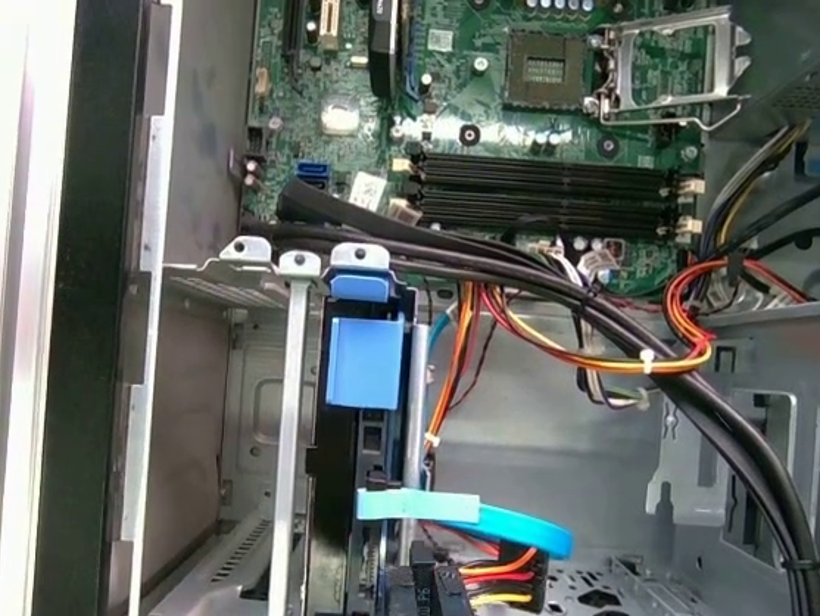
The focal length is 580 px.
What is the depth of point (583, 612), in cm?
26.5
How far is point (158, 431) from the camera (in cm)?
22.9
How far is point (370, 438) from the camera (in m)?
0.18
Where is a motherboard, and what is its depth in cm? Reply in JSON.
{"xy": [442, 114], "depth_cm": 31.5}
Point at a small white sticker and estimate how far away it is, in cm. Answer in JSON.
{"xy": [367, 190], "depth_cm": 24.6}
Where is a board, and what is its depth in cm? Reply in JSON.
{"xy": [449, 33], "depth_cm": 31.6}
